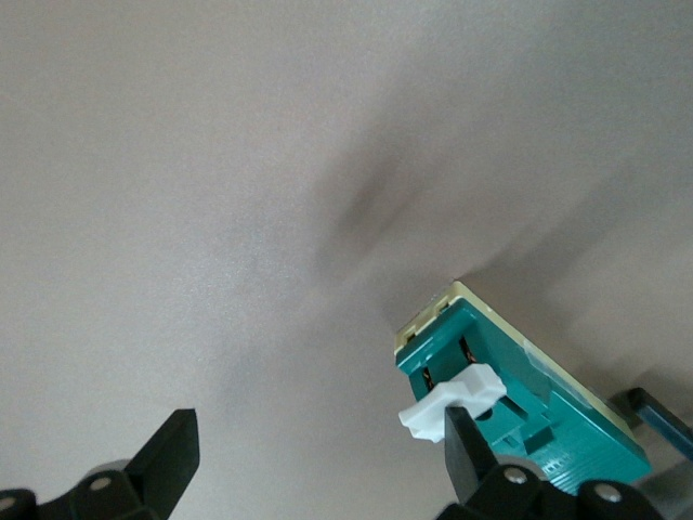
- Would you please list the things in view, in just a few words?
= Teal and cream device, white part, black gripper fingers, pale surface
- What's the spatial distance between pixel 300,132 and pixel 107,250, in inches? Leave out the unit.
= 4.8
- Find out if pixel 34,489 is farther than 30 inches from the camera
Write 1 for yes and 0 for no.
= 0
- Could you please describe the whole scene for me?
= A teal and cream device with a white protruding part sits at the lower right against a plain, pale grey surface. Black gripper fingers reach in from the bottom edge, one of them near the white part. Soft shadows fall across the surface above and beside the device.
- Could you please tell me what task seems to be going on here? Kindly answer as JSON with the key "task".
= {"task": "gripping or operating the white part on a teal and cream device"}
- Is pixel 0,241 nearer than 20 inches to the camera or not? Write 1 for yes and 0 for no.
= 1
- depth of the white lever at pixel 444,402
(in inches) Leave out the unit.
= 5.9
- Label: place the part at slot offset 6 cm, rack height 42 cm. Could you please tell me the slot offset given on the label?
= The slot offset on the label is 6 cm.
